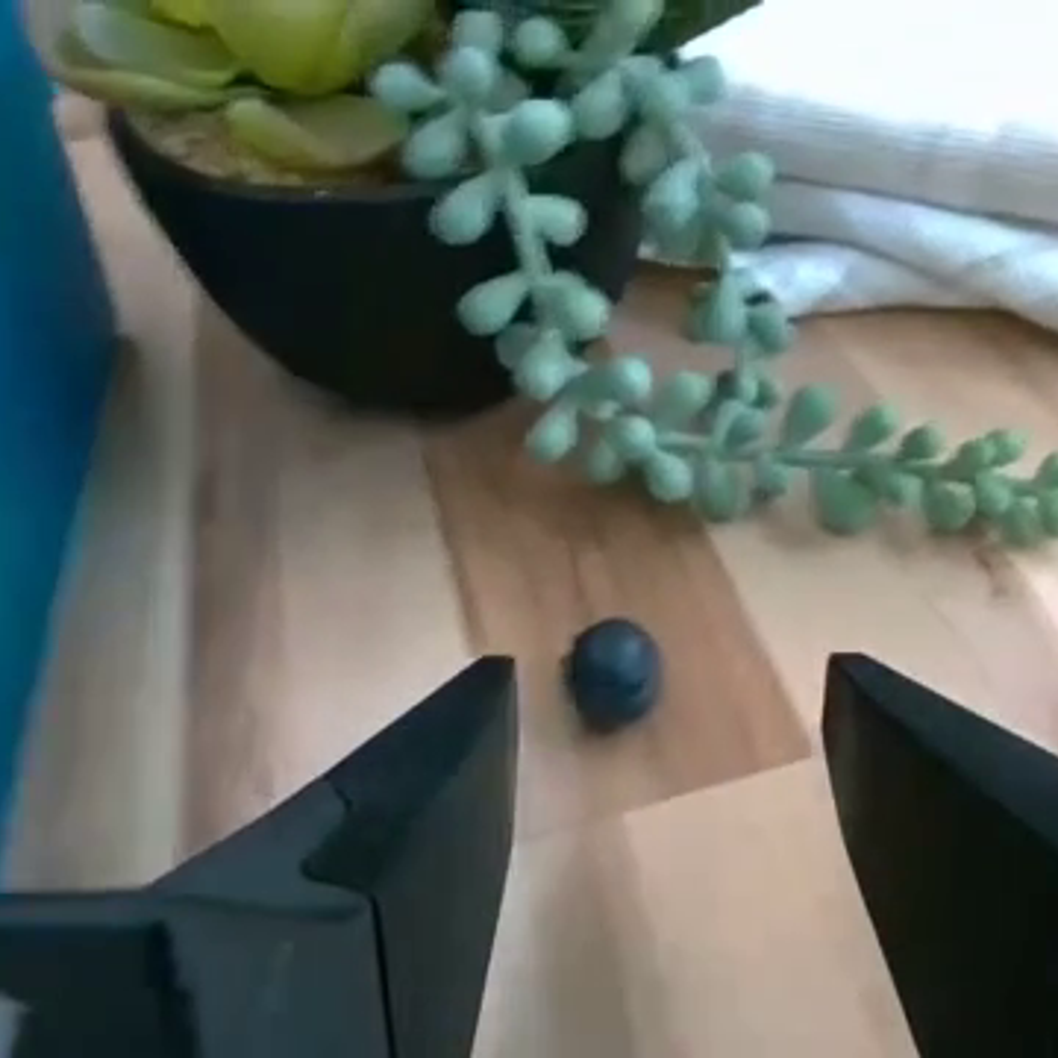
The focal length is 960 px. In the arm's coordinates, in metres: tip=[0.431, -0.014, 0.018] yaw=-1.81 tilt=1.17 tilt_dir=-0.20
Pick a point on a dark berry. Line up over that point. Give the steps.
Dark berry: at (615, 668)
Spot straight below the gripper: (690, 820)
Offset right in the picture ≈ -0.009 m
Offset up in the picture ≈ 0.017 m
Picture right, in the arm's axes = (cos(yaw), sin(yaw)) = (cos(-1.81), sin(-1.81)) = (-0.237, -0.972)
Picture up, in the arm's axes = (-sin(yaw), cos(yaw)) = (0.972, -0.237)
Move = offset right * picture right + offset up * picture up = -0.009 * (-0.237, -0.972) + 0.017 * (0.972, -0.237) = (0.019, 0.005) m
Target = tip + move = (0.431, -0.014) + (0.019, 0.005) = (0.450, -0.009) m
Length of the move = sqrt(0.019^2 + 0.005^2) = 0.01965 m
Lined up before moving (within 0.02 m)? 0.01965 < 0.02, so yes
